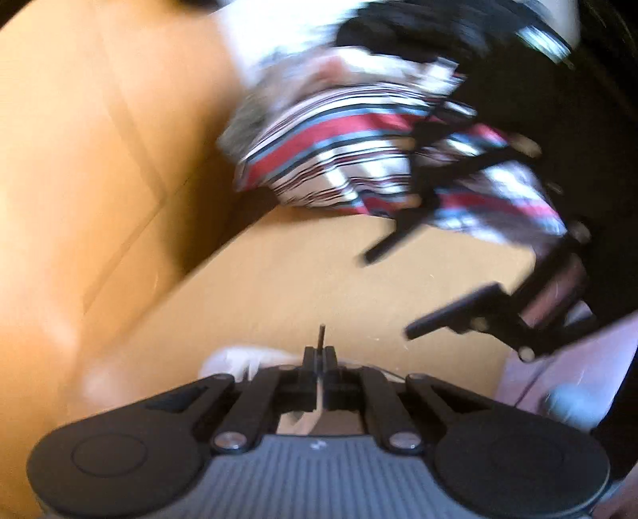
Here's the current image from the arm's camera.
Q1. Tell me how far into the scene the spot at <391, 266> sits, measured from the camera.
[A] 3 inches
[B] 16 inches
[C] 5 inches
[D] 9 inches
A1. [B]

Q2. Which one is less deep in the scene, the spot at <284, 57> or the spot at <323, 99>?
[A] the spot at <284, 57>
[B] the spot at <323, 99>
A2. [B]

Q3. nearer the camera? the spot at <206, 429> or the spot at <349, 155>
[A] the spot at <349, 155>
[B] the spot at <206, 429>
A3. [B]

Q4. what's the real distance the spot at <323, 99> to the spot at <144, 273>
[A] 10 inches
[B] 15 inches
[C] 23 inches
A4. [C]

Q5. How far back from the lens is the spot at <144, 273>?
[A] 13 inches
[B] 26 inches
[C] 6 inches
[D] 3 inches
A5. [B]

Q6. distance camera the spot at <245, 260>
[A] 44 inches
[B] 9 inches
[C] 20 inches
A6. [C]

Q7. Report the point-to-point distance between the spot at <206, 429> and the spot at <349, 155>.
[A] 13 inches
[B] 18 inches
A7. [B]

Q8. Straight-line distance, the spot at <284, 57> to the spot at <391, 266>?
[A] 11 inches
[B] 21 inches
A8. [B]

